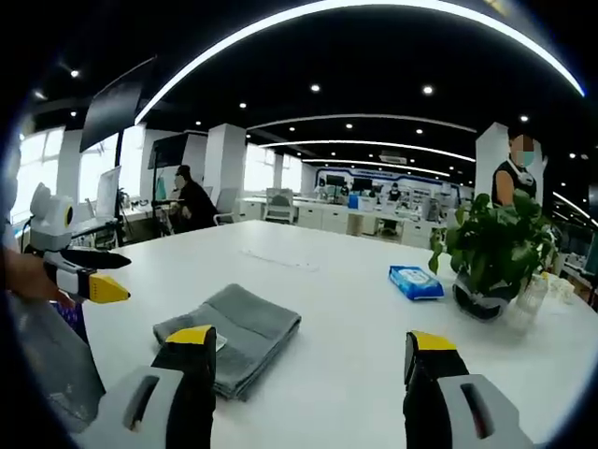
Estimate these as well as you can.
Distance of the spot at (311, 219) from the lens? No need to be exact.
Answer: The camera is 286 centimetres from the spot at (311, 219).
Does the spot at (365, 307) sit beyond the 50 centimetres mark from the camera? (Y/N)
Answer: N
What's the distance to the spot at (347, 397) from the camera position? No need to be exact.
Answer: Roughly 18 centimetres from the viewpoint.
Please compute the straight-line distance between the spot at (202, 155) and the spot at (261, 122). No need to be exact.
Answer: approx 155 centimetres
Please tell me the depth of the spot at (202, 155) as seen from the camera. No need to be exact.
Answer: It's about 377 centimetres away.
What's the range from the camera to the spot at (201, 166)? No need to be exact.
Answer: 380 centimetres from the camera.
